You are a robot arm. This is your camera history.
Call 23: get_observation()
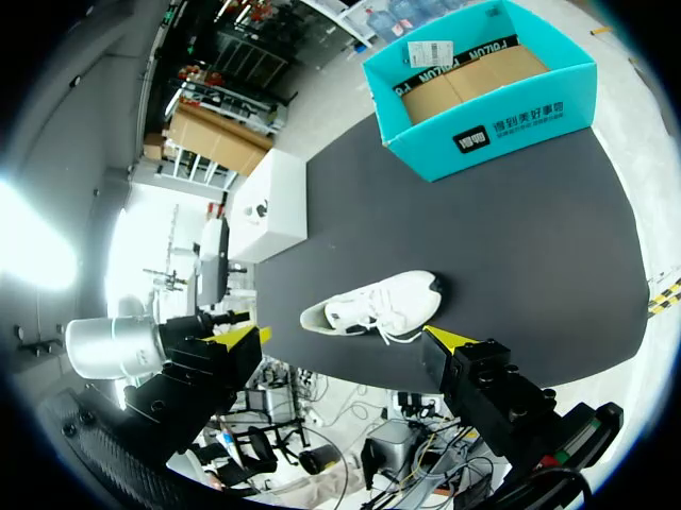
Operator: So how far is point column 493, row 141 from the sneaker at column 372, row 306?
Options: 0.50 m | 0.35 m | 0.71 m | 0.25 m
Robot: 0.35 m
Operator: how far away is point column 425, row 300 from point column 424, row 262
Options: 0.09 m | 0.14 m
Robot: 0.09 m
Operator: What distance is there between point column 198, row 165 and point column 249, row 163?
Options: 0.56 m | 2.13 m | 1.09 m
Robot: 2.13 m
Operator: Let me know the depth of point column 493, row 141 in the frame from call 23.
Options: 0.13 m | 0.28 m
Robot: 0.28 m
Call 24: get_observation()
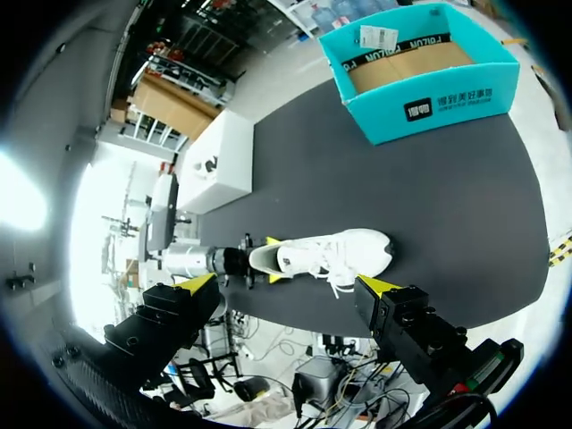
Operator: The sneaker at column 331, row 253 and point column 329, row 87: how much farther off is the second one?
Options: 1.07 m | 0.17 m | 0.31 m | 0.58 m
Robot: 0.17 m
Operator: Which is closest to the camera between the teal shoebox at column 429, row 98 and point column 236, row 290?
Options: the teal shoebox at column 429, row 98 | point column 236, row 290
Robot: the teal shoebox at column 429, row 98
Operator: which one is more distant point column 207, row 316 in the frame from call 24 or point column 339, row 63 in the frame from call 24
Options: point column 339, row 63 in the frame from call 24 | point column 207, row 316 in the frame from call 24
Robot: point column 339, row 63 in the frame from call 24
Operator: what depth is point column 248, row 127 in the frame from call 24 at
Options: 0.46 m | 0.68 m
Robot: 0.68 m
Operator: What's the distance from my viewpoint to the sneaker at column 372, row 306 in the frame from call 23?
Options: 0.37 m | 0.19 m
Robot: 0.37 m
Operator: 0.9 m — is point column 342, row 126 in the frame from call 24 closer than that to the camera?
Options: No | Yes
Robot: Yes
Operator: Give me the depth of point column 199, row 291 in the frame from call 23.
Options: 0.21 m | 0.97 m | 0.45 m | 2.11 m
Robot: 2.11 m
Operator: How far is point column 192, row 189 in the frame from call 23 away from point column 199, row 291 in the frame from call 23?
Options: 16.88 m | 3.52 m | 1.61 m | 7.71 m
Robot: 3.52 m
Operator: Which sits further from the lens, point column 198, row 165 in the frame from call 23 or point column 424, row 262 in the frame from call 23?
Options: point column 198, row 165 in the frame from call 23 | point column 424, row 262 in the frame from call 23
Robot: point column 198, row 165 in the frame from call 23
